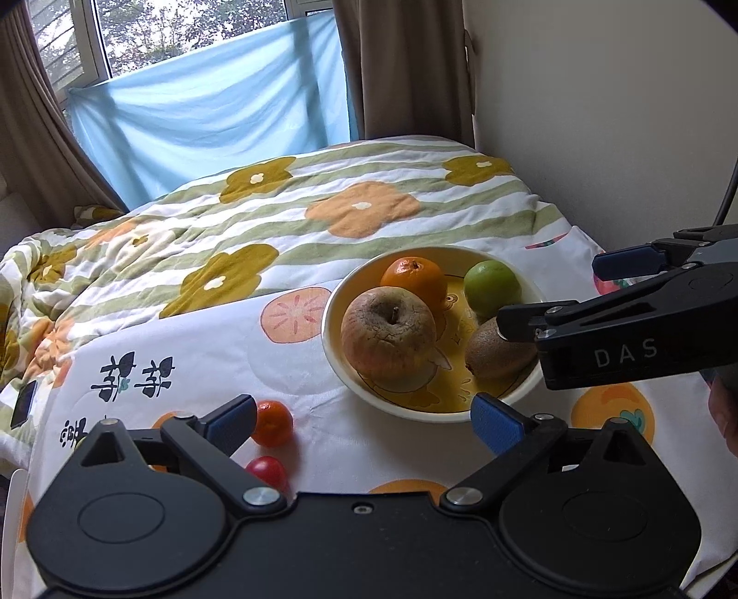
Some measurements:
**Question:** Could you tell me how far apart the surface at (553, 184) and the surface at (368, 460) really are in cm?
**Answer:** about 105.7 cm

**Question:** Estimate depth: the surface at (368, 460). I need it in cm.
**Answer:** about 23.9 cm

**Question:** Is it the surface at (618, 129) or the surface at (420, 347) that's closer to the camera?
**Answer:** the surface at (420, 347)

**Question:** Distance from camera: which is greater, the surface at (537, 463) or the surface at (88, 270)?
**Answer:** the surface at (88, 270)

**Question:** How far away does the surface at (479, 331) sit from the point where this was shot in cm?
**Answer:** about 25.9 cm

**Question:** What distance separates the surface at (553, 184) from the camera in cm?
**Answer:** about 91.6 cm

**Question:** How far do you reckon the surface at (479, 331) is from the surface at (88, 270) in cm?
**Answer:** about 116.6 cm

